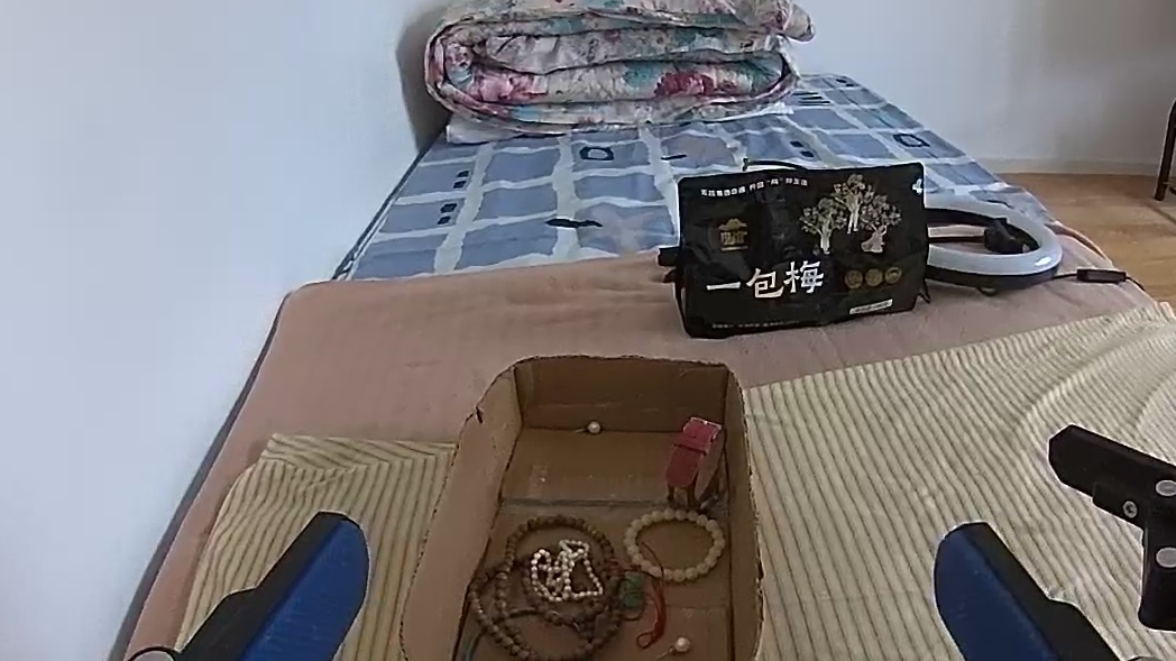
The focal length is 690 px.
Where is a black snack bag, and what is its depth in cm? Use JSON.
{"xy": [775, 245], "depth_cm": 60.7}
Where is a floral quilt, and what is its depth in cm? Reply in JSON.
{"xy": [651, 37], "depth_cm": 123.1}
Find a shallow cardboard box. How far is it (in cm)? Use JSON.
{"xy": [526, 458], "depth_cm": 48.9}
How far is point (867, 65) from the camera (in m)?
1.755
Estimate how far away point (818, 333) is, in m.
0.627
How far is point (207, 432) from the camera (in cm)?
52.4
